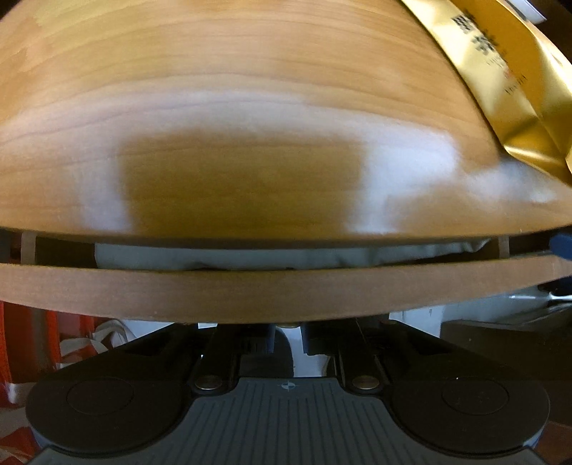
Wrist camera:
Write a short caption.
A black gripper hangs near the edge of a glossy wooden table with a shiny packet on top.
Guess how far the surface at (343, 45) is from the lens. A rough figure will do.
Estimated at 7cm.
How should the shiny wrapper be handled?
Grip it gently to avoid tearing.
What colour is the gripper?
The gripper is black.
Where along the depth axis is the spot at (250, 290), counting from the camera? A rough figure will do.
Looks like 6cm.
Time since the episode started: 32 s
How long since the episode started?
32 seconds
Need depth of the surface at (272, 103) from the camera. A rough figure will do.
Approximately 6cm.
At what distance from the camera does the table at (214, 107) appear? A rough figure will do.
6cm.
